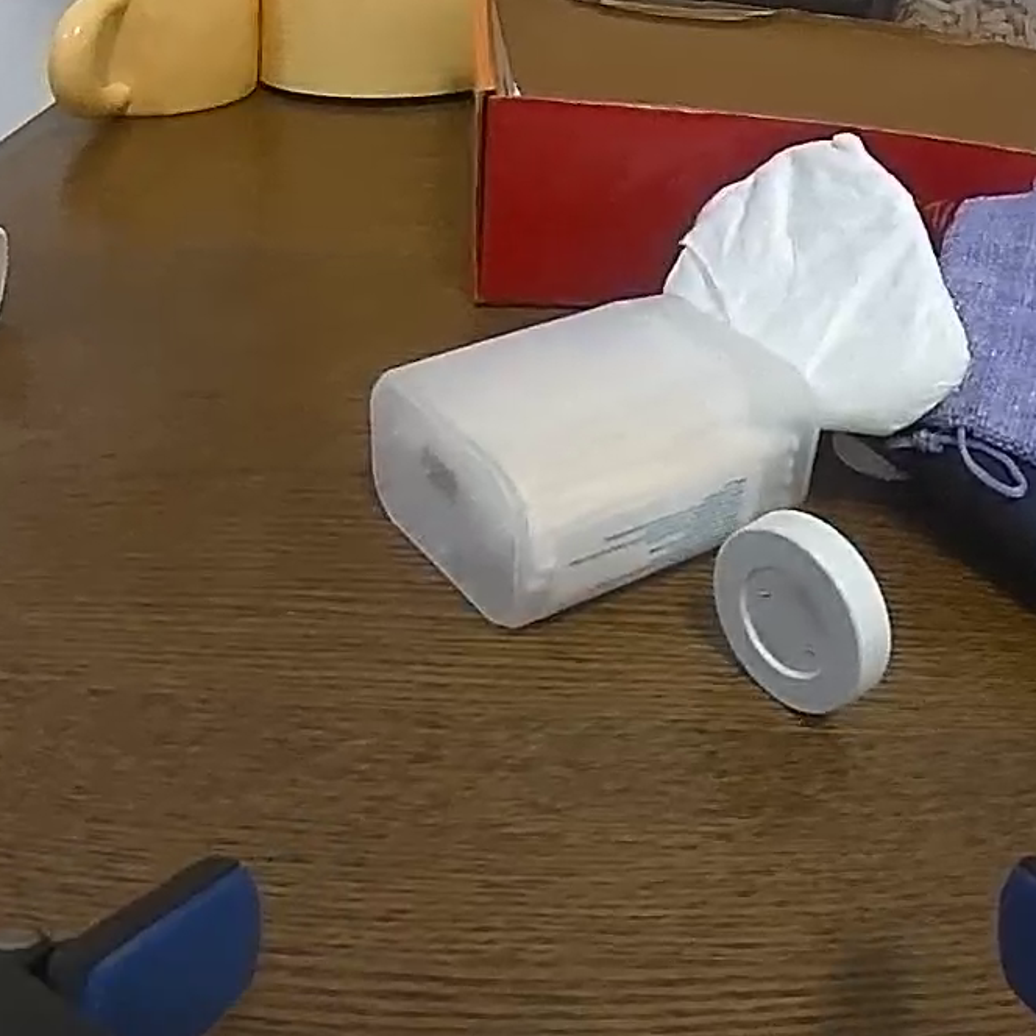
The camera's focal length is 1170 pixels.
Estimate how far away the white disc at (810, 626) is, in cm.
22.8
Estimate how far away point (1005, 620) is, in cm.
26.8
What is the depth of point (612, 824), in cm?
21.0
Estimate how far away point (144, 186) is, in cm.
44.8
